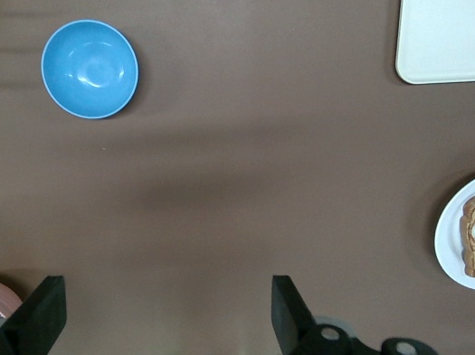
Along the gripper's pointing direction, the blue bowl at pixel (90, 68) lies ahead of the fingertips by 37.2 cm.
To bring the tool in line with the blue bowl, nudge it left.
To point straight at the blue bowl, the robot's hand shifts in its camera picture up.
